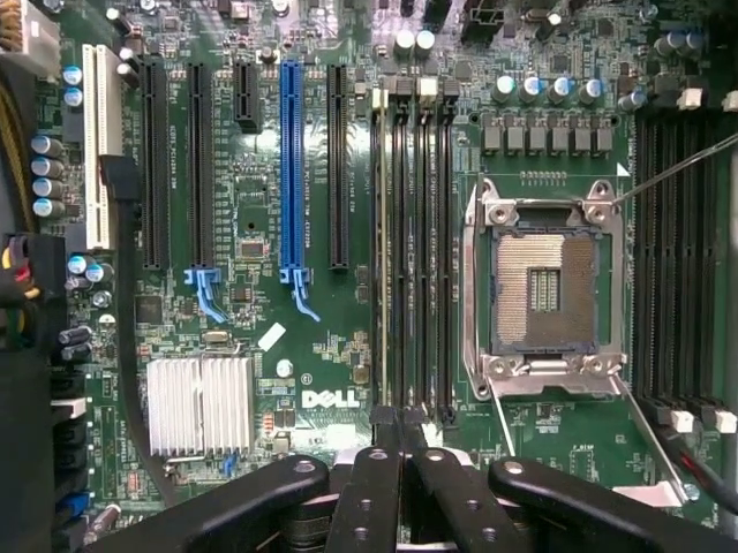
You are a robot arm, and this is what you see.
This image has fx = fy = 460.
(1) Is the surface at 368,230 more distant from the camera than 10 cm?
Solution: Yes
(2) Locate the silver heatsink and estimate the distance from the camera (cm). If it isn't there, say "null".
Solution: 198,403, 20.1 cm
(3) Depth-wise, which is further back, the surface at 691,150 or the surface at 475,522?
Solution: surface at 691,150
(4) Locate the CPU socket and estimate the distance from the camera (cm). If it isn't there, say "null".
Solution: 541,287, 21.1 cm
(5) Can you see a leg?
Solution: No
